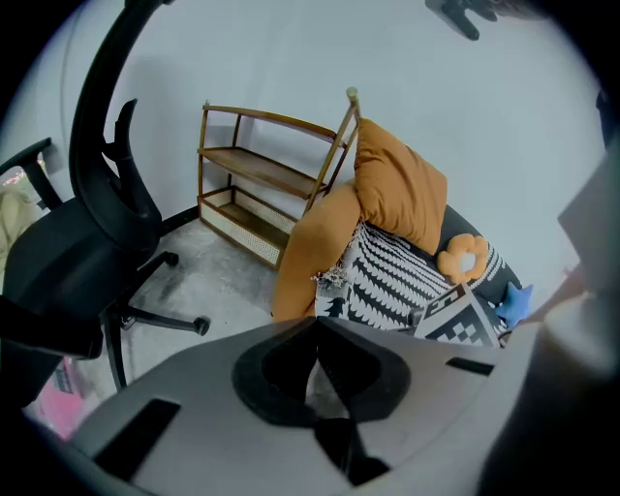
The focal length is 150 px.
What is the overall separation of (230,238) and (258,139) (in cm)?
62.3

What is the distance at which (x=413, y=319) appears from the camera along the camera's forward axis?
16.0 centimetres

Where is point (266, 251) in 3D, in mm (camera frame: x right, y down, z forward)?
(-227, 27, 703)

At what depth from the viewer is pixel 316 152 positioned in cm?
71.1

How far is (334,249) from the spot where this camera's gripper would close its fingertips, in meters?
0.126

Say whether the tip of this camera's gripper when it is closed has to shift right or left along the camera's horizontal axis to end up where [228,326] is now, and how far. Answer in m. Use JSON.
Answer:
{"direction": "left", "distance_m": 0.343}

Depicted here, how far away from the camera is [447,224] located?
57.8 centimetres

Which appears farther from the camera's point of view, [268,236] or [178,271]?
[268,236]

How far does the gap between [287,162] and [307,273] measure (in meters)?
0.764

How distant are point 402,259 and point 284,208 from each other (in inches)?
29.03

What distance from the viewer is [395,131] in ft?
1.746

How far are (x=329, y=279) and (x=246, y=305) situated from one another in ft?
1.644

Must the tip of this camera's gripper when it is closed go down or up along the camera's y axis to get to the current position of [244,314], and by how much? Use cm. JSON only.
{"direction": "down", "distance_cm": 23.6}

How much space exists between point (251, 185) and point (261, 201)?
13.6cm

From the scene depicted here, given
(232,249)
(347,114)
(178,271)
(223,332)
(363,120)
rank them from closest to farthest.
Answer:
1. (347,114)
2. (363,120)
3. (223,332)
4. (178,271)
5. (232,249)

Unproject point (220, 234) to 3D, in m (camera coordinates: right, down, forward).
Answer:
(-0.540, -0.064, 0.770)

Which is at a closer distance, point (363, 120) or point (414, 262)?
point (363, 120)

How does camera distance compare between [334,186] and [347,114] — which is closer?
[347,114]

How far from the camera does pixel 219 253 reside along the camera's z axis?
2.329 feet

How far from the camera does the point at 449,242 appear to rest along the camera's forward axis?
1.937 feet

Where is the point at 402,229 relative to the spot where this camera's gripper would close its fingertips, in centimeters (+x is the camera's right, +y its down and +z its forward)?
(28.0, -10.7, 31.4)

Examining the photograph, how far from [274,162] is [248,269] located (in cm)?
60.6

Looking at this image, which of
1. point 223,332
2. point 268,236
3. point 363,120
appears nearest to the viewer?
point 363,120

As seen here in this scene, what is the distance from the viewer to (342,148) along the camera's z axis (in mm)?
634

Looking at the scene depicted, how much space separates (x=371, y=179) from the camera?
1.227ft

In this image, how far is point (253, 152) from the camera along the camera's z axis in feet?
2.499

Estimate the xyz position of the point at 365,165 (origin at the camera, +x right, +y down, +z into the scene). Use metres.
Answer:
(0.163, -0.248, 0.400)
